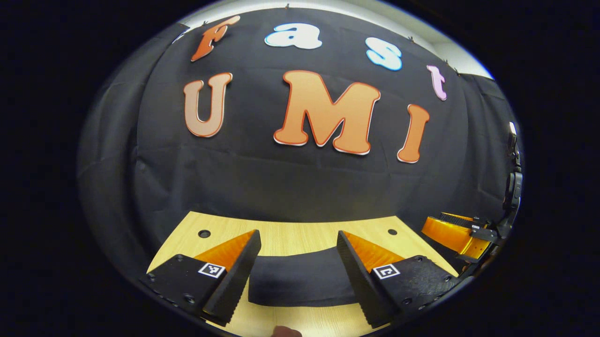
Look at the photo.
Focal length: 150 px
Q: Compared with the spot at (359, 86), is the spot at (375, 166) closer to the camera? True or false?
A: False.
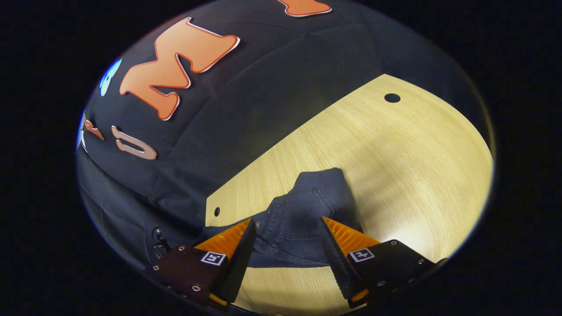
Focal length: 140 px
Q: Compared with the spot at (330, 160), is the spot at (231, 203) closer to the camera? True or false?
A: False.
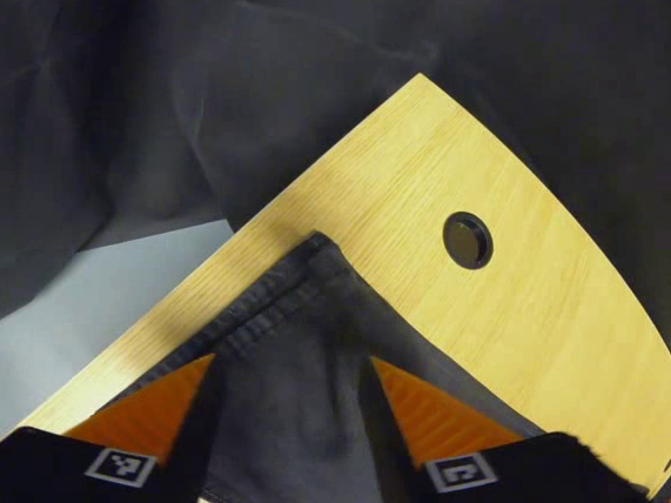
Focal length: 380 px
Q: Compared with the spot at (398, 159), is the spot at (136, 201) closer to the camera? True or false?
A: False.
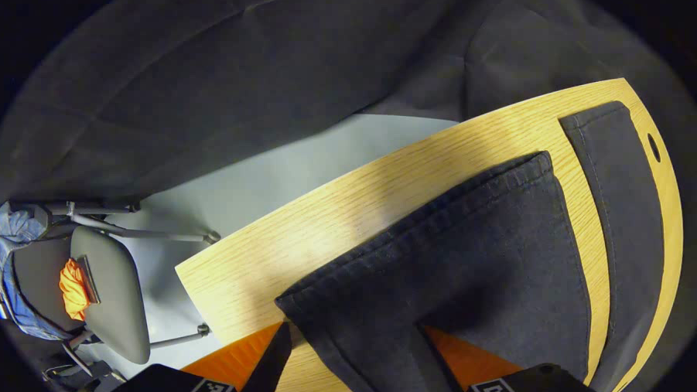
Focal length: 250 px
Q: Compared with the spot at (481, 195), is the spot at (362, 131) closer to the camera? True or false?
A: False.
